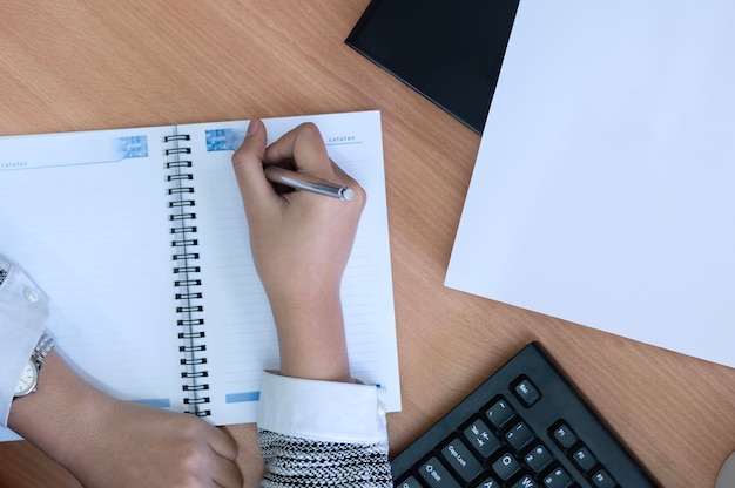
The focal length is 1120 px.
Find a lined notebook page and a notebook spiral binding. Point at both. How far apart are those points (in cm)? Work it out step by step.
Lined notebook page: at (242, 283), depth: about 76.9 cm
Notebook spiral binding: at (187, 277), depth: about 76.6 cm
Offset across the image: about 3.8 cm
Depth offset = 76.9 - 76.6 = 0.3 cm
Total distance = sqrt(offset across the image^2 + depth offset^2) = sqrt(3.8^2 + 0.3^2) = 3.8 cm
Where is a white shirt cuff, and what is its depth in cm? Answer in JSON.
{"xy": [322, 409], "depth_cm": 72.6}
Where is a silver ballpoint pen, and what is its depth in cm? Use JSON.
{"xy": [308, 183], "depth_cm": 71.8}
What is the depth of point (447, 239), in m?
0.768
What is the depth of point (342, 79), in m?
0.768
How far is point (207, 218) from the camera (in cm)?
76.8
